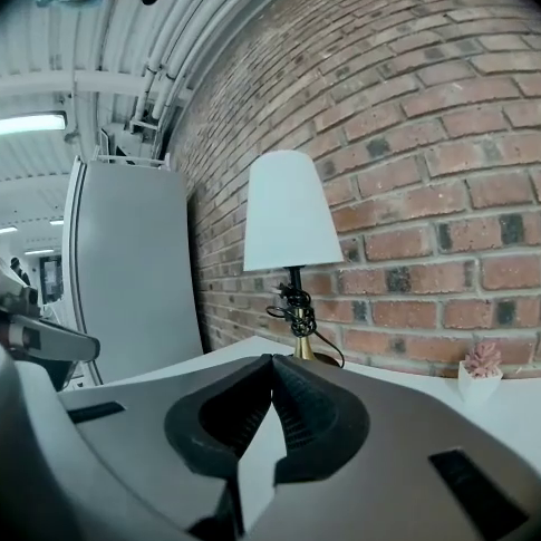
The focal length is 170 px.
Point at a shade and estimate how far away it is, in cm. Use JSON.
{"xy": [289, 224], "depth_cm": 20.8}
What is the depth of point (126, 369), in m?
0.524
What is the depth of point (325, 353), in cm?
35.1
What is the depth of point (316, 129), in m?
0.310
